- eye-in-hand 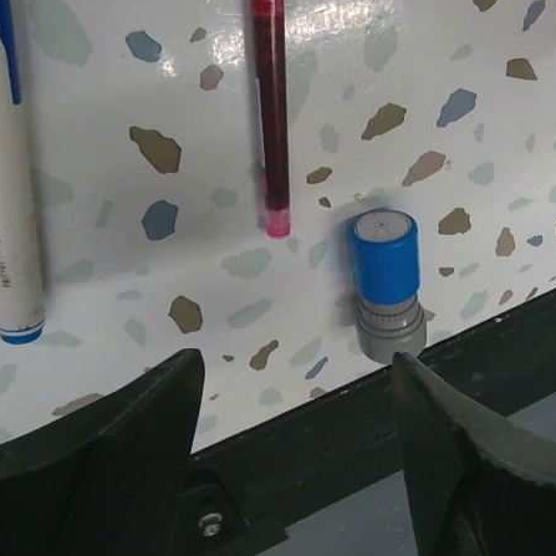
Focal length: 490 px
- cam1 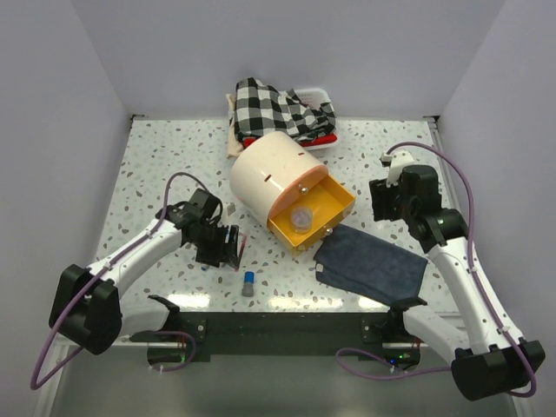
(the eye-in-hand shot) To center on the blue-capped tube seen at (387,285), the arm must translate right.
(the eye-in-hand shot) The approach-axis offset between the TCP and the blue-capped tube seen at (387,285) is 4.7 centimetres.
